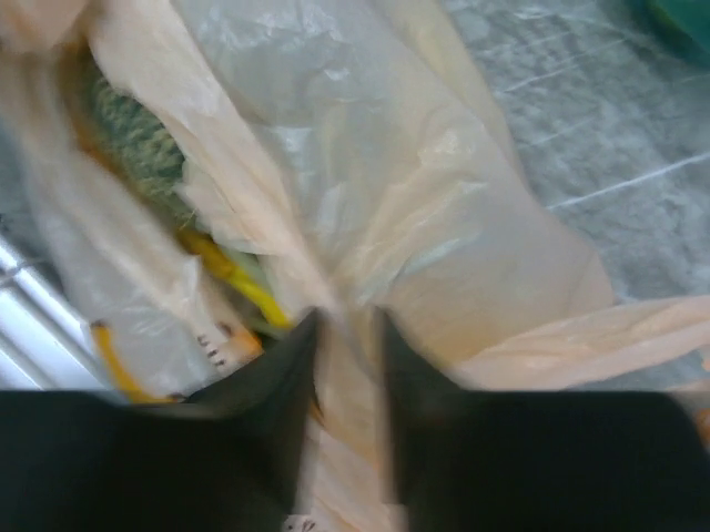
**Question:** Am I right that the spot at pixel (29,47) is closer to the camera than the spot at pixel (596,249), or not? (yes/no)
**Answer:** Yes.

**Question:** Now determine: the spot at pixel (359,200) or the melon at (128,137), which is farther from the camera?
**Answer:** The spot at pixel (359,200).

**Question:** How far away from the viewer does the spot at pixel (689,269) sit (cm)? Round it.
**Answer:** Roughly 27 centimeters.

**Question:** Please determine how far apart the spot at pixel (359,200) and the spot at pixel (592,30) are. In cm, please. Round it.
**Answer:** Roughly 17 centimeters.

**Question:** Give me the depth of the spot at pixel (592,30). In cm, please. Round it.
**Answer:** Roughly 25 centimeters.

